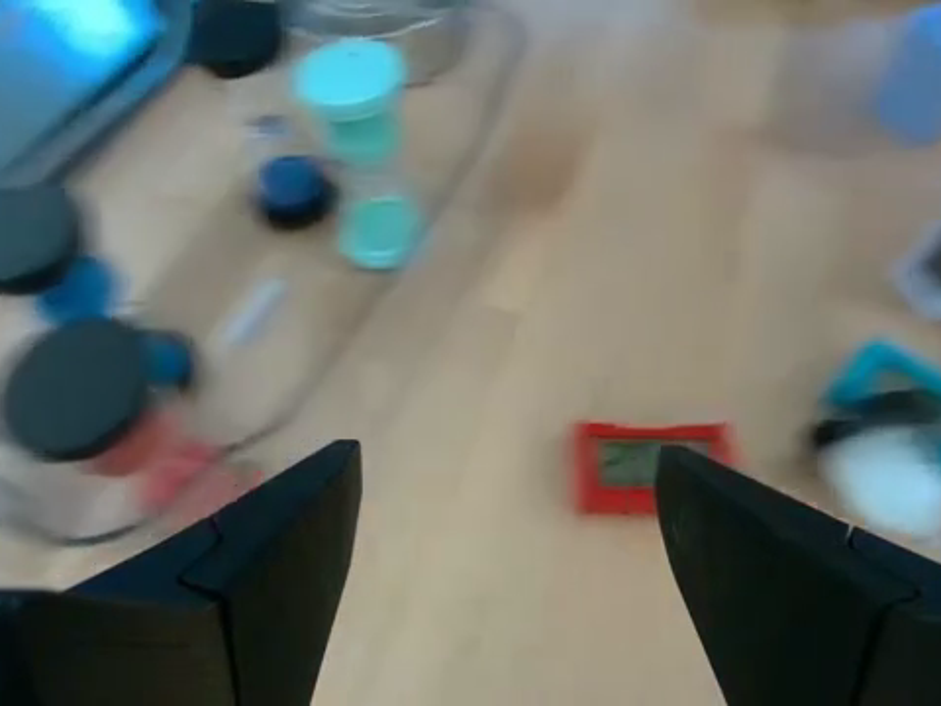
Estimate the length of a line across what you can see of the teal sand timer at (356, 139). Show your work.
True size ≈ 10.7 cm
Edges: (346, 39), (370, 267)
Apparent size = √((370 - 346)² + (267 - 39)²) = 229 px
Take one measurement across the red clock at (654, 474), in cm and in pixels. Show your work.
True size ≈ 3.5 cm
Edges: (654, 428), (654, 512)
Apparent size = 512 - 428 = 84 px
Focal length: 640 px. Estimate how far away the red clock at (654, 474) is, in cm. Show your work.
Distance = focal length · true size / apparent size = 640 · 3.5 / 84 = 26.7 cm
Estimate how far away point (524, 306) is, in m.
0.313
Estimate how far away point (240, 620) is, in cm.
6.2
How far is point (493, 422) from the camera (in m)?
0.280
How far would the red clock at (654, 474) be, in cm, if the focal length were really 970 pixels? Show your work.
Distance = focal length · true size / apparent size = 970 · 3.5 / 84 = 40.4 cm
